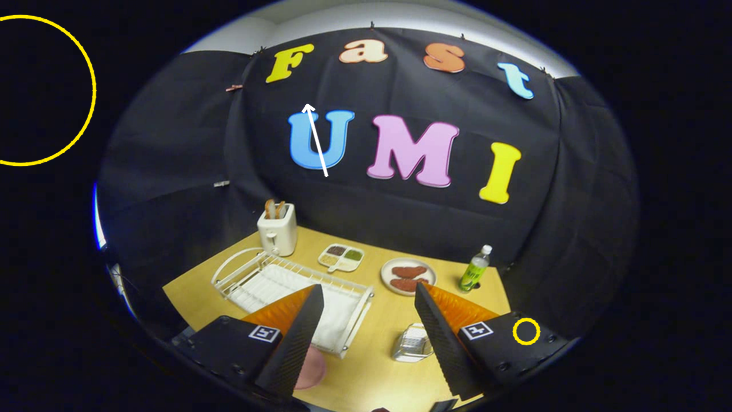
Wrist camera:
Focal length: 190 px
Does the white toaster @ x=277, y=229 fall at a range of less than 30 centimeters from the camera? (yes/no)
No.
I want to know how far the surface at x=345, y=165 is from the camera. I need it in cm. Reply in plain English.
The camera is 78.2 centimeters from the surface at x=345, y=165.
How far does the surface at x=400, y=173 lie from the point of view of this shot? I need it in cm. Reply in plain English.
74.9 centimeters from the camera.
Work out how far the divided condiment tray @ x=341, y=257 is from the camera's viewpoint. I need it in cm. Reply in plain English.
The camera is 68.2 centimeters from the divided condiment tray @ x=341, y=257.
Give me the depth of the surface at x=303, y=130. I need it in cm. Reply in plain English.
Around 75.5 centimeters.
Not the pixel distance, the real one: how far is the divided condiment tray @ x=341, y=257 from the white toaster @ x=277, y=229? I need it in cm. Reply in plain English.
Roughly 26.4 centimeters.
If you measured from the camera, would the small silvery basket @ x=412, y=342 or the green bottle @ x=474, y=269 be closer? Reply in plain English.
The small silvery basket sits closer.
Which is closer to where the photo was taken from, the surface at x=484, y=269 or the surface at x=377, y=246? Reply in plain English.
The surface at x=484, y=269 is the nearer one.
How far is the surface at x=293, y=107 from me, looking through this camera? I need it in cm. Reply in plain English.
Maybe 72.0 centimeters.
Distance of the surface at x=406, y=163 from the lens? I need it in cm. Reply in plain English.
It's roughly 72.8 centimeters from the lens.
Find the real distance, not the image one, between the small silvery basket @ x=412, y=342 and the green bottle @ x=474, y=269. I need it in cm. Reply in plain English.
31.3 centimeters or so.
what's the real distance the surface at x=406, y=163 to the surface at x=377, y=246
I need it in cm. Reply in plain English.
That's roughly 45.8 centimeters.
